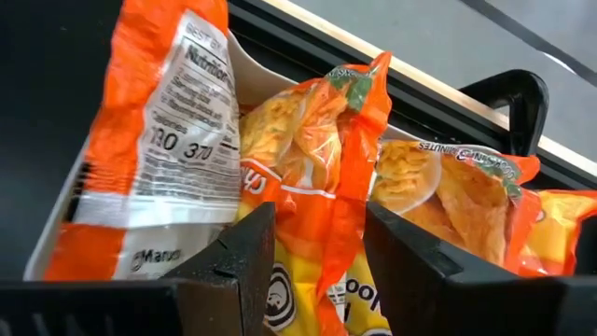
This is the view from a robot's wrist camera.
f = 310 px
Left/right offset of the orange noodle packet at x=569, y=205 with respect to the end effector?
right 10.1 centimeters
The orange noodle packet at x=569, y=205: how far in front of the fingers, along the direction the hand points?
1.5 centimeters
